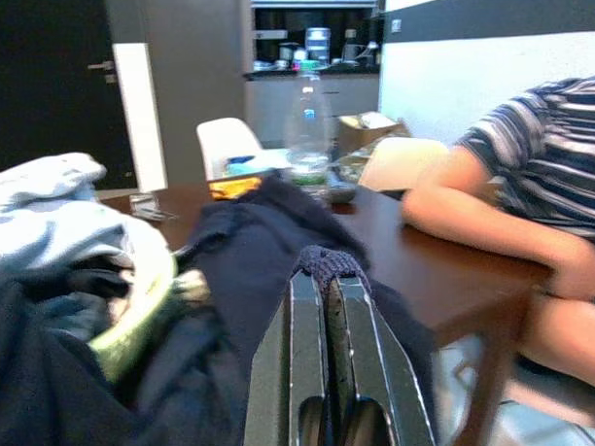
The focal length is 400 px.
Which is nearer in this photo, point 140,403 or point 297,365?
point 297,365

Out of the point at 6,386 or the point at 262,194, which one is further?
the point at 262,194

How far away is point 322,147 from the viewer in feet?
2.413

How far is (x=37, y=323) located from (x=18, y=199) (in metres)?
0.211

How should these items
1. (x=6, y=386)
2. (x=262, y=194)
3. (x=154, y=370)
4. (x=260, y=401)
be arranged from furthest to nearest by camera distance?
1. (x=262, y=194)
2. (x=154, y=370)
3. (x=6, y=386)
4. (x=260, y=401)

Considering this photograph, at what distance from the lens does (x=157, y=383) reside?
270 millimetres

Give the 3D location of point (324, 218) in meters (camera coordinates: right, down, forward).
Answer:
(0.032, -0.006, 0.479)

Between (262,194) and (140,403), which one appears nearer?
(140,403)

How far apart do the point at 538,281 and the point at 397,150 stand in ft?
2.581

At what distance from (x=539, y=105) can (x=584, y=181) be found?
156mm

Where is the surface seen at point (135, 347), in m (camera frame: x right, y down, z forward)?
(-0.117, 0.090, 0.285)

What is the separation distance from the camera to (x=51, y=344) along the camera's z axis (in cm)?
21.7

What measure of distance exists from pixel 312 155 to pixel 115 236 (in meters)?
0.417

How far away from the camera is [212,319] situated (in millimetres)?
337

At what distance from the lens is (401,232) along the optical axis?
71.1cm

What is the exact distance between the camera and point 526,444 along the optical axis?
1.103 m

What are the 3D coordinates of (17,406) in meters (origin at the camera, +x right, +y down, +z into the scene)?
(-0.141, 0.093, 0.199)

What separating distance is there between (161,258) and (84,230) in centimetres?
7.4

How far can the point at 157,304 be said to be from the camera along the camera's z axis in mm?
320

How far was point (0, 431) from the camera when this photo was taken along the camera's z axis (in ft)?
0.633

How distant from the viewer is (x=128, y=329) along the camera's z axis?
0.910 feet

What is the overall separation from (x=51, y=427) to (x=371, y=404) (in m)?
0.214

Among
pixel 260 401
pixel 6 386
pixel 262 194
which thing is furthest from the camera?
pixel 262 194
